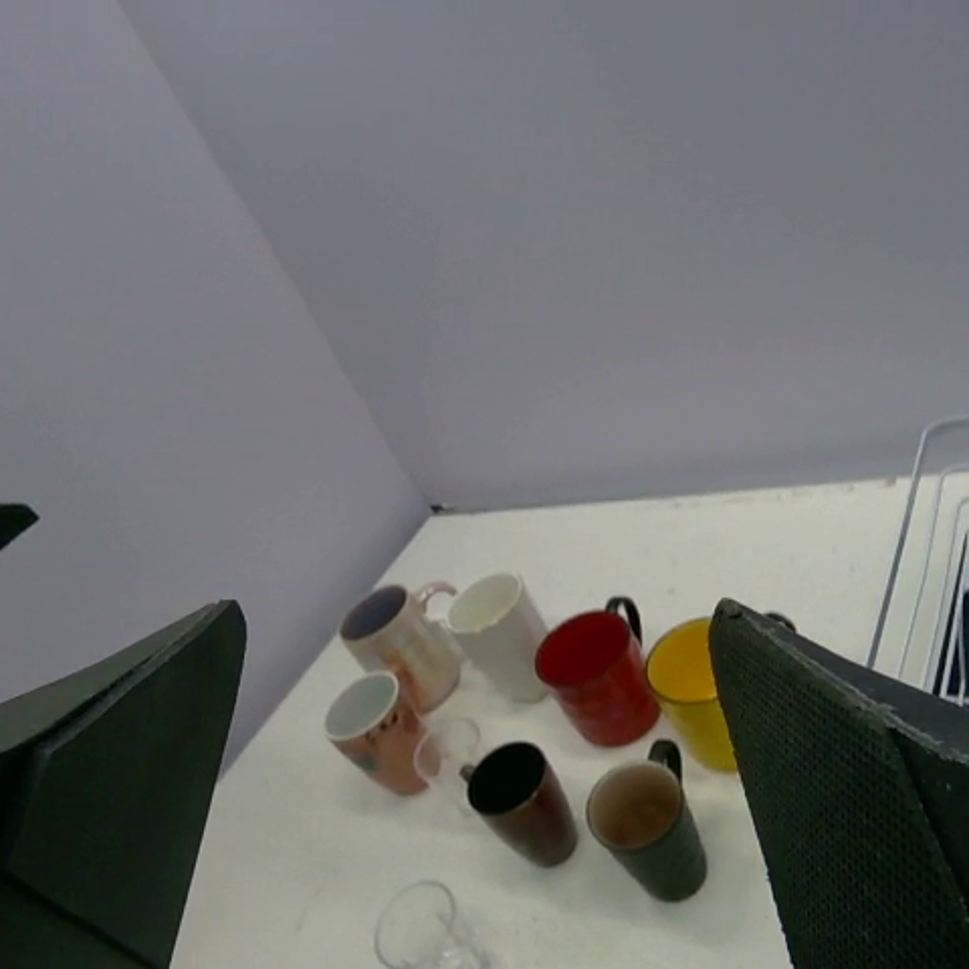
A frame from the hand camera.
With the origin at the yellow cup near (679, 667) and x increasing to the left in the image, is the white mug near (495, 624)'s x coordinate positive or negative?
positive
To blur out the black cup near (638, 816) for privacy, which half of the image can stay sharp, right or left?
left
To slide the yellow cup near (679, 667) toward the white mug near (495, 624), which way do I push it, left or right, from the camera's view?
left
